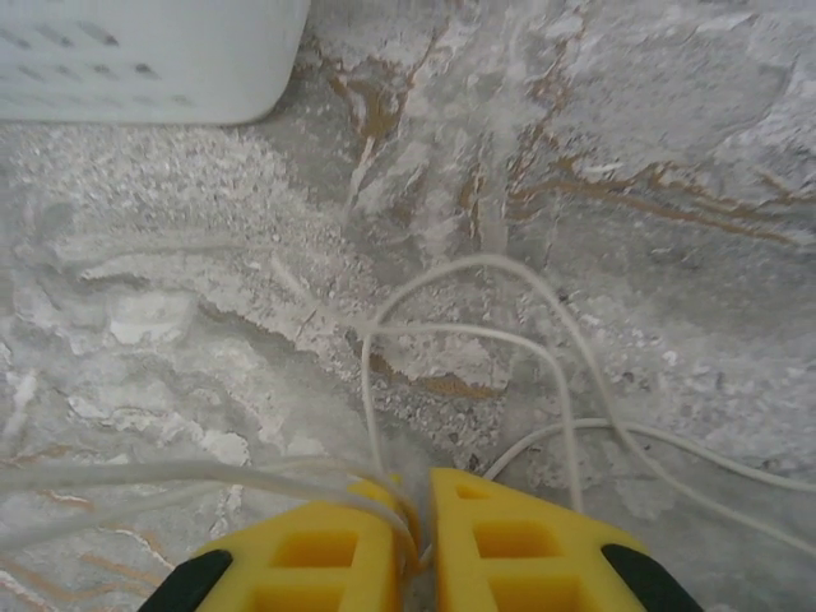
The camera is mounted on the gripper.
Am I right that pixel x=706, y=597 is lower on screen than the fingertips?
Yes.
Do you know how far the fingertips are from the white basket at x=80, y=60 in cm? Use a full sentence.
The white basket lies roughly 11.8 centimetres from the fingertips.
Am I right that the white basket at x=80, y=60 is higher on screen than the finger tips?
Yes.
